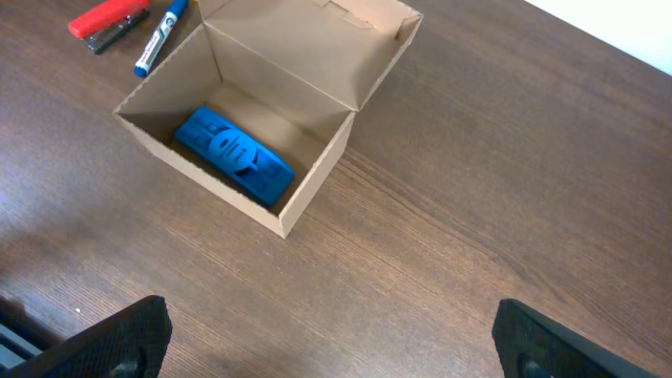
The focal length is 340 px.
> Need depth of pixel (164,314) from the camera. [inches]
Approx. 3.7 in
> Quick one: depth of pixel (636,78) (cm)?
Approx. 52.3 cm
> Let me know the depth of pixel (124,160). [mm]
Approx. 408 mm
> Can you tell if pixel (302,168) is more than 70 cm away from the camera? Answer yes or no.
No
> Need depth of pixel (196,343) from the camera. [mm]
Approx. 356 mm
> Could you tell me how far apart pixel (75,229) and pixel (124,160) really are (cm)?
Approx. 9.3 cm
